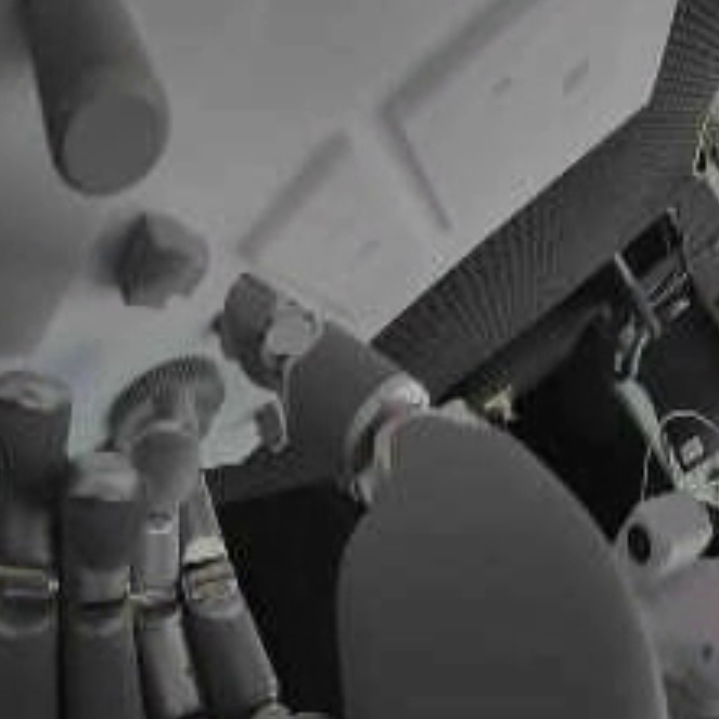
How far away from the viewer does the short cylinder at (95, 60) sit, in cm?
Approximately 4.3 cm.

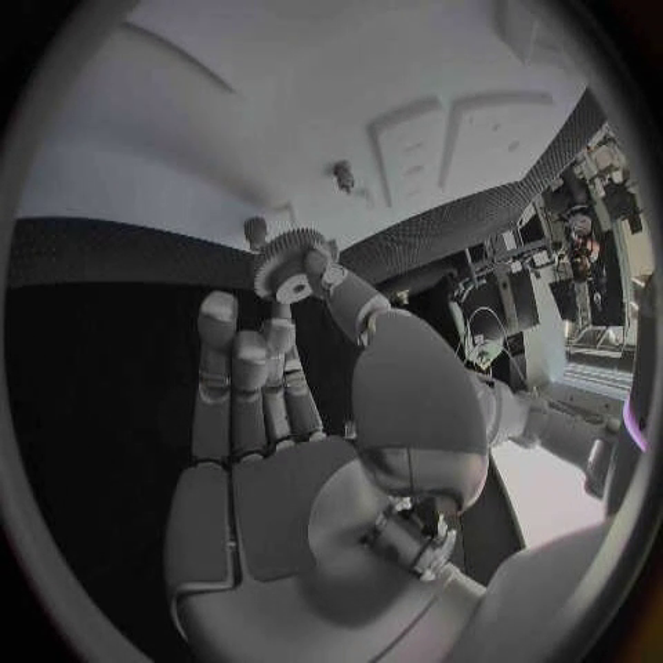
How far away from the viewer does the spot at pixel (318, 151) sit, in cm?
Approximately 10.8 cm.

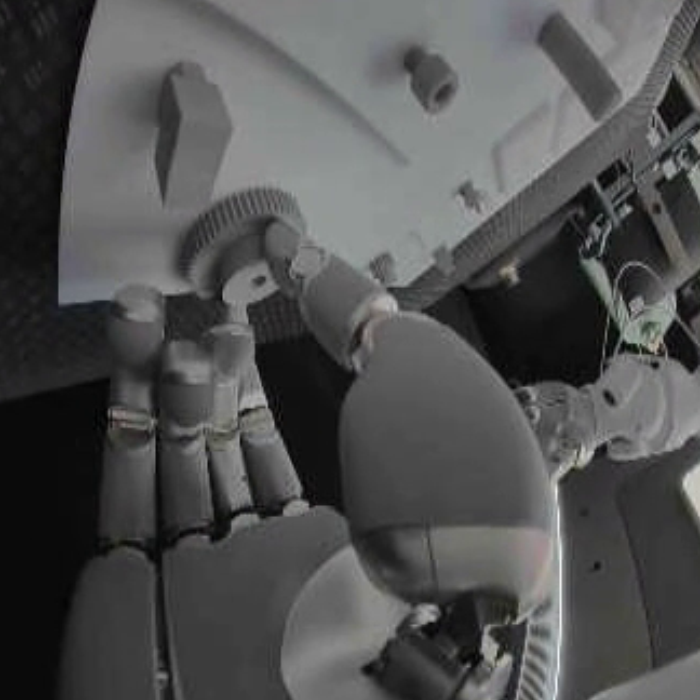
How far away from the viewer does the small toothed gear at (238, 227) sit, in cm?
Approximately 10.5 cm.

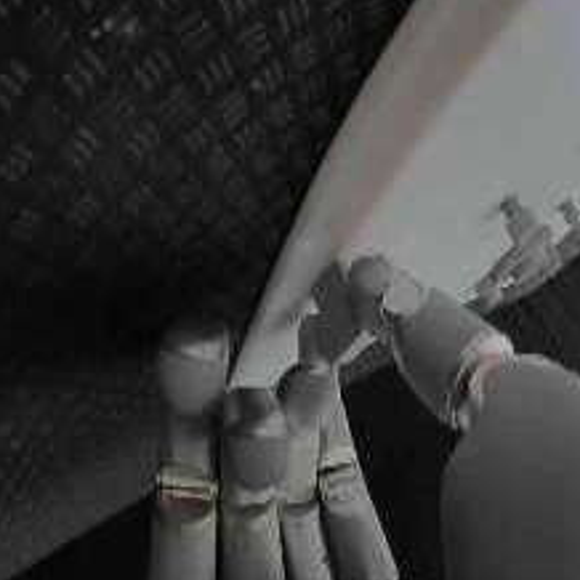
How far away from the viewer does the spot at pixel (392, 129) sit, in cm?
Approximately 7.4 cm.

